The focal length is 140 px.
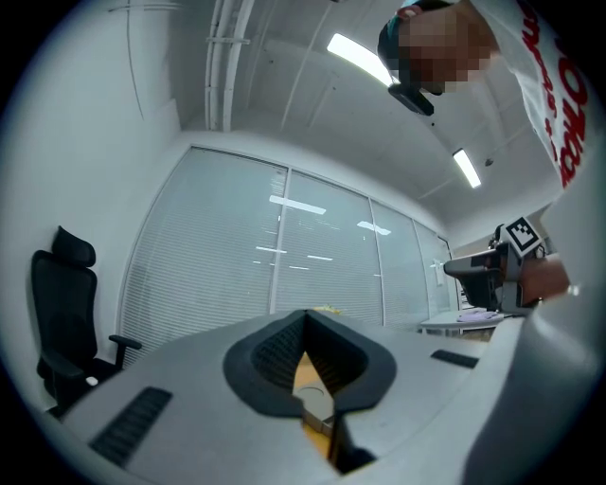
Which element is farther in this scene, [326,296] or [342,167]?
[342,167]

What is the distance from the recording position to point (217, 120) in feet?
3.745

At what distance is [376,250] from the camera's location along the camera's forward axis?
4.641 ft

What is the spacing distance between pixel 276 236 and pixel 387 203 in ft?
5.590

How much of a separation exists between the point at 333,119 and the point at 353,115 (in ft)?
1.014

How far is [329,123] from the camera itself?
1817mm

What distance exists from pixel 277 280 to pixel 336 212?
86.6 centimetres

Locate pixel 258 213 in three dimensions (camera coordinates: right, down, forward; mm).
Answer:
(-354, -227, 1097)

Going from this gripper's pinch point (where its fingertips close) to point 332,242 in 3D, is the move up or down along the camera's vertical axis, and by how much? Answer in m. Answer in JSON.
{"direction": "up", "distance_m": 0.053}

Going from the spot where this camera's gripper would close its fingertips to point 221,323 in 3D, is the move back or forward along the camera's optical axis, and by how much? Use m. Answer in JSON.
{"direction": "forward", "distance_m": 0.636}

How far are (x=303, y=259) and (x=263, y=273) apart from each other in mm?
317

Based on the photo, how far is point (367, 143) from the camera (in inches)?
79.52

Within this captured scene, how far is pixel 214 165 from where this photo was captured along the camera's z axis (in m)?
1.094

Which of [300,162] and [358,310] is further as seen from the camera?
[300,162]

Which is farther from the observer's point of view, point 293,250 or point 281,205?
point 281,205

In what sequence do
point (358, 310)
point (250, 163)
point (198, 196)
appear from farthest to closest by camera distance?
point (250, 163) → point (358, 310) → point (198, 196)

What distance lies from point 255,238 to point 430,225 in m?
3.112

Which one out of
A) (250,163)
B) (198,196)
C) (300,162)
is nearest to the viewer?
(198,196)

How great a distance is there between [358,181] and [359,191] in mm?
239

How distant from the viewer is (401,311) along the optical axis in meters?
1.280

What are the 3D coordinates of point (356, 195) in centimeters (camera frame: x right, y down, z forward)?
(63.5, -55.8, 161.1)

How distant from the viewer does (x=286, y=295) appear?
952mm

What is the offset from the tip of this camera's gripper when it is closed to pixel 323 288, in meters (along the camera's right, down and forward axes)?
(0.144, 0.304, 0.952)

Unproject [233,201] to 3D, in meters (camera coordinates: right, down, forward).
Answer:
(-0.560, -0.326, 1.052)

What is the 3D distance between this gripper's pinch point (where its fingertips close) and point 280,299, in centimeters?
90.1

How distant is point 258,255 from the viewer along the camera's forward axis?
988 mm

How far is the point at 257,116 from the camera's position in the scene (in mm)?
1538
